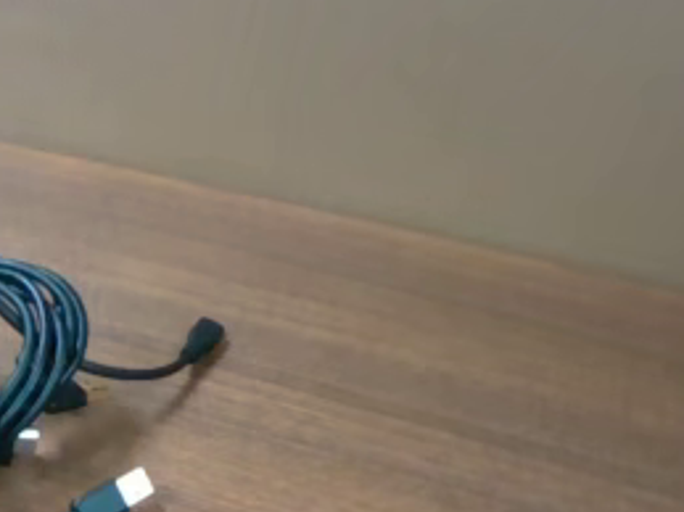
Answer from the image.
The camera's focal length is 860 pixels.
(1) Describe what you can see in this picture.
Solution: A bundle of dark cable lies at the left edge of a brown wood-grain surface, with a black connector sticking out to the right. Another connector with a shiny metal end is near the bottom left. Behind the surface is a plain grey-beige area, and the rest of the surface is empty.
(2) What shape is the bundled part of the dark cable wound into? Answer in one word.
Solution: Loop
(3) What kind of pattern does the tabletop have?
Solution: It has a wood grain pattern with streaks running along it.
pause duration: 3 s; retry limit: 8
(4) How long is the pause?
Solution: 3 seconds
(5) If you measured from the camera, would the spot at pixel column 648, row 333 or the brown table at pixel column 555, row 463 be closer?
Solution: The nearer one is the brown table at pixel column 555, row 463.
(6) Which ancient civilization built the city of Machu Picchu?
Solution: Machu Picchu was built by the Inca.
